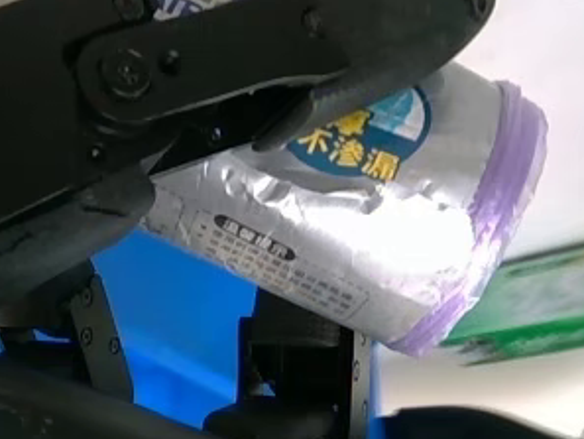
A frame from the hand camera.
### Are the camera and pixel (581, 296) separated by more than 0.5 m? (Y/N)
N

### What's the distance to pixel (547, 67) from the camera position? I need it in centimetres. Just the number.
23.8

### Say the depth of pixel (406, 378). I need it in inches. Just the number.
17.7

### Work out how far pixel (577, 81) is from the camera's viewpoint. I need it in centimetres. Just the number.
24.3

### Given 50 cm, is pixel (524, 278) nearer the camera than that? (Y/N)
Y

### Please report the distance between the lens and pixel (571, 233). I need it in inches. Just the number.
12.4

